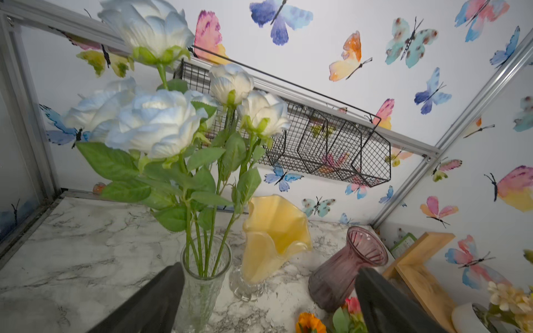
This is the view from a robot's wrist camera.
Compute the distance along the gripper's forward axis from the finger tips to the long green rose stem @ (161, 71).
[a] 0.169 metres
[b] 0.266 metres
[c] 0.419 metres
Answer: [a]
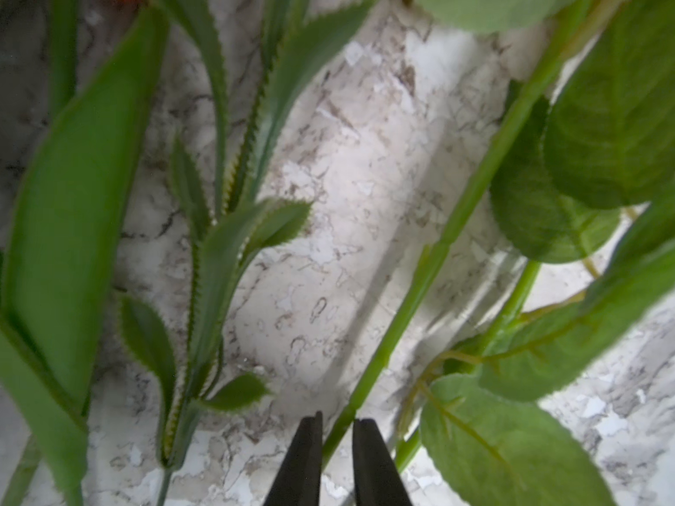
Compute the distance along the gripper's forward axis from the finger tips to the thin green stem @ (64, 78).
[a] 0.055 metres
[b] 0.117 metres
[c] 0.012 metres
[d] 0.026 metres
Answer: [d]
